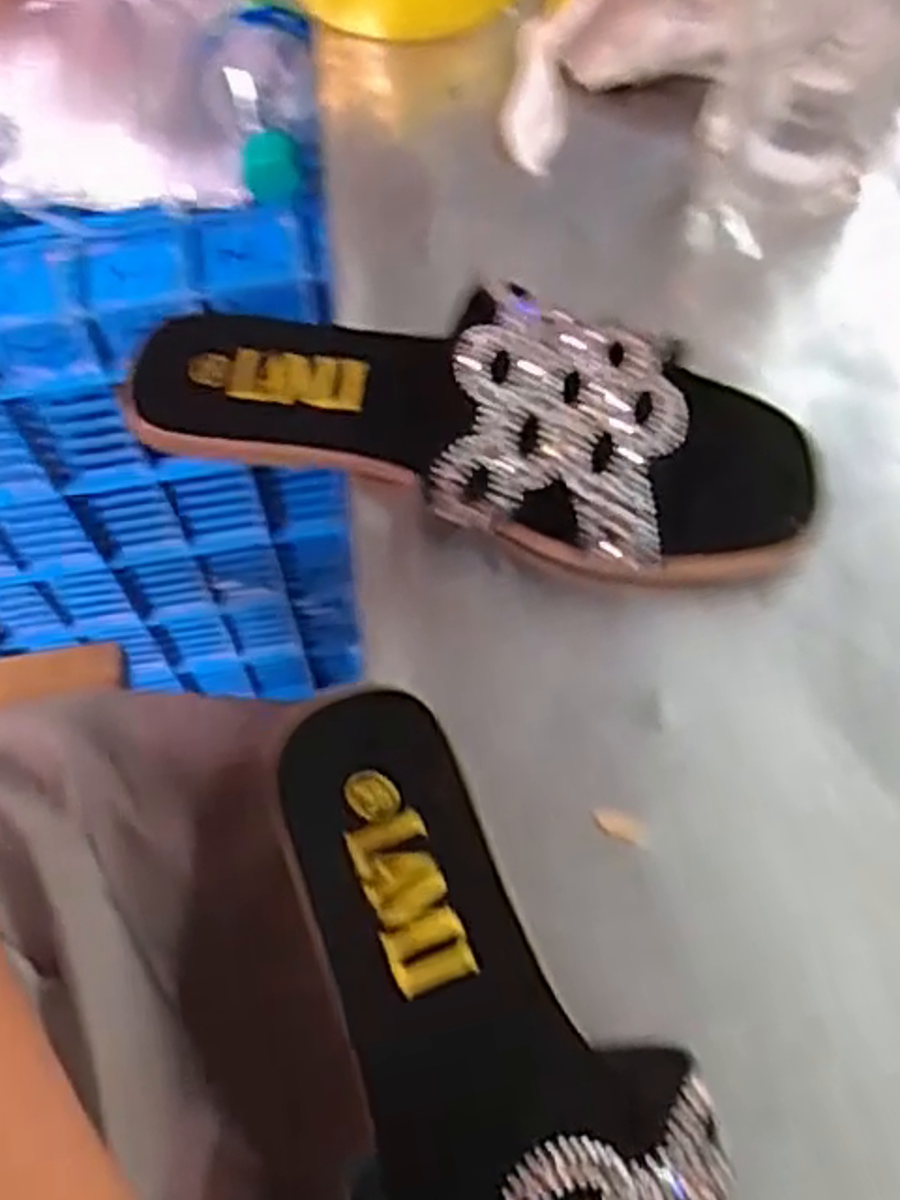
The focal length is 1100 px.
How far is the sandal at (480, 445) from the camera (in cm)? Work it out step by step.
Endpoints: (159, 326), (814, 520)
Physical span: about 22.8 cm
Apparent span = sqrt((814 - 159)^2 + (520 - 326)^2) = 683 px
Distance from the camera = focal length * physical span / apparent span = 1100 * 22.8 / 683 = 36.7 cm
